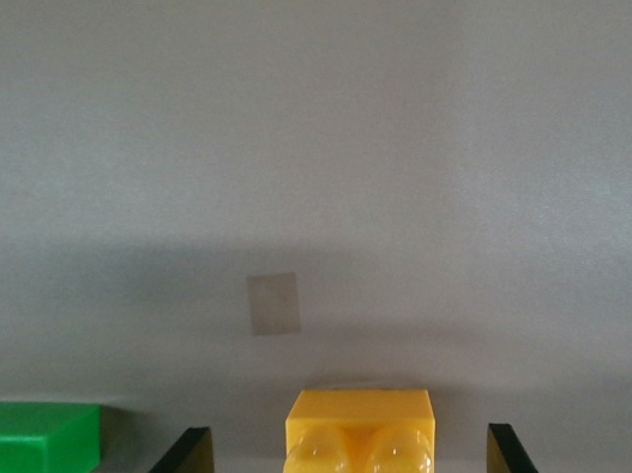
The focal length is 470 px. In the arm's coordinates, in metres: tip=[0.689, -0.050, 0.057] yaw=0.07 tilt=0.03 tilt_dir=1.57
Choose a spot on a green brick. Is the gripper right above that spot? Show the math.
Green brick: pixel (43, 450)
Going straight down, the gripper lands at: (360, 376)
Gap right in the image ≈ -0.132 m
Gap up in the image ≈ -0.017 m
Image right, in the arm's axes = (cos(yaw), sin(yaw)) = (cos(0.07), sin(0.07)) = (0.998, 0.070)
Image up, in the arm's axes = (-sin(yaw), cos(yaw)) = (-0.070, 0.998)
Move = gap right × image right + gap up × image up = -0.132 × (0.998, 0.070) + (-0.017) × (-0.070, 0.998) = (-0.131, -0.026) m
New position = tip + move = (0.689, -0.050) + (-0.131, -0.026) = (0.558, -0.076) m
Length of the move = √((-0.131)² + (-0.026)²) = 0.134 m
Lined up (within 0.02 m)? 0.134 ≥ 0.02, so no
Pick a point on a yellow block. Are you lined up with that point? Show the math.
Yellow block: pixel (360, 450)
Going straight down, the gripper lands at: (360, 376)
Gap right in the image ≈ 0.001 m
Gap up in the image ≈ -0.019 m
Image right, in the arm's axes = (cos(yaw), sin(yaw)) = (cos(0.07), sin(0.07)) = (0.998, 0.070)
Image up, in the arm's axes = (-sin(yaw), cos(yaw)) = (-0.070, 0.998)
Move = gap right × image right + gap up × image up = 0.001 × (0.998, 0.070) + (-0.019) × (-0.070, 0.998) = (0.002, -0.019) m
New position = tip + move = (0.689, -0.050) + (0.002, -0.019) = (0.691, -0.069) m
Length of the move = √(0.002² + (-0.019)²) = 0.019 m
Lined up (within 0.02 m)? 0.019 < 0.02, so yes
